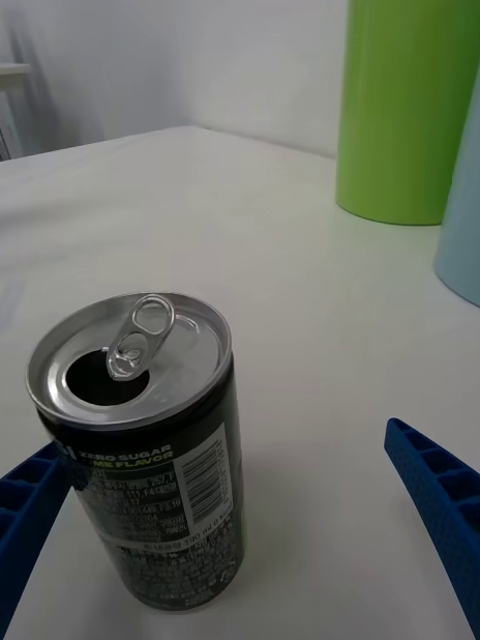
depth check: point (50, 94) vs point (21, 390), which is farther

point (50, 94)

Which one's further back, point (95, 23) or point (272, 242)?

point (95, 23)

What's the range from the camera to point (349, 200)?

17 in

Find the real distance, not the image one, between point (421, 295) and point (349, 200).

7 in

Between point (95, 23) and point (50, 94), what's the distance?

24 in

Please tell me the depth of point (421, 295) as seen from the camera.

12 in

